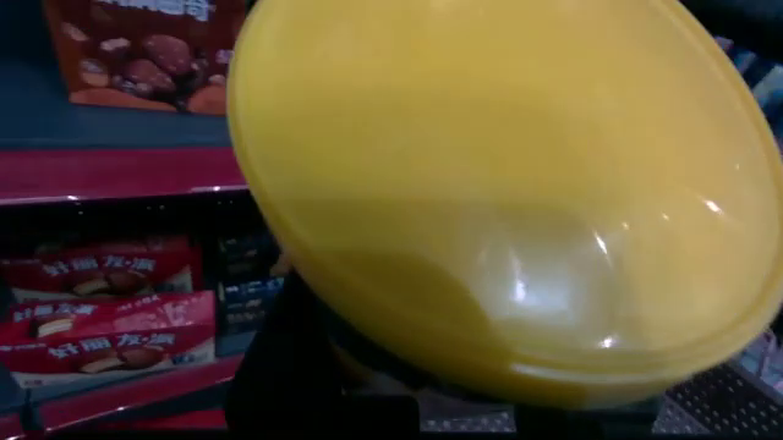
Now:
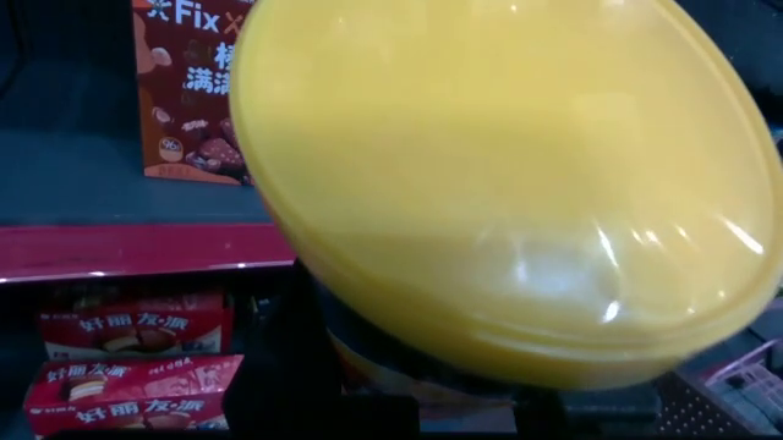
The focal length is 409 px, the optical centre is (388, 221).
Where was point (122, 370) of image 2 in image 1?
[90, 309]
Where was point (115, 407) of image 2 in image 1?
[86, 342]
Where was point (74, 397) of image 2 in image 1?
[42, 334]
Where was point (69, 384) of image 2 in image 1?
[36, 323]
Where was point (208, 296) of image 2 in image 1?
[173, 236]
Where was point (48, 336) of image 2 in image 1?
[13, 281]
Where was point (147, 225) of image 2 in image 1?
[76, 149]
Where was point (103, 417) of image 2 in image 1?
[76, 352]
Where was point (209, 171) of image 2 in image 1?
[142, 97]
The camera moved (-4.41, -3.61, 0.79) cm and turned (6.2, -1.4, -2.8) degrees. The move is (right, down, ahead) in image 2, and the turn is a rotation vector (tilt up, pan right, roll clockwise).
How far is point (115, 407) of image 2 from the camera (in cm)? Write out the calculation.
In image 1: (86, 342)
Lens distortion: small
Corrected for the turn = (86, 342) rotated by (-6.2, 1.4, 2.8) degrees = (84, 374)
Shift in y = 374 - 407 = -33 px
Pixels from centre = 374 - 221 = 153 px
Depth = (focal length × move down - pixels from centre × move ahead) / shift = (409 × (-3.61) - 153 × 0.79) / (-33) = (-1476.49 - 120.87) / (-33) = -1597.36 / (-33) = 48.4 cm
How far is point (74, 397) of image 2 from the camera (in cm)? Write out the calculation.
In image 1: (42, 334)
Lens distortion: small
Corrected for the turn = (42, 334) rotated by (-6.2, 1.4, 2.8) degrees = (41, 363)
Shift in y = 363 - 397 = -34 px
Pixels from centre = 363 - 221 = 142 px
Depth = (focal length × move down - pixels from centre × move ahead) / shift = (409 × (-3.61) - 142 × 0.79) / (-34) = (-1476.49 - 112.18) / (-34) = -1588.67 / (-34) = 46.7 cm
